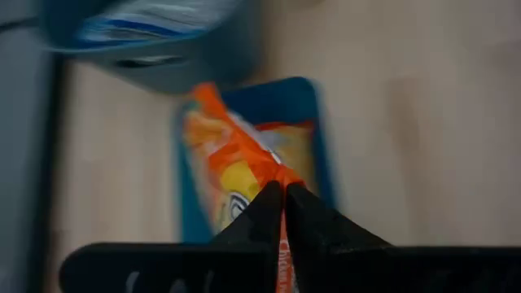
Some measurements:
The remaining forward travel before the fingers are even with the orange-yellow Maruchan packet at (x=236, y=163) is 1.4 in.
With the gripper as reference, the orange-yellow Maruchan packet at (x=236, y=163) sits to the left.
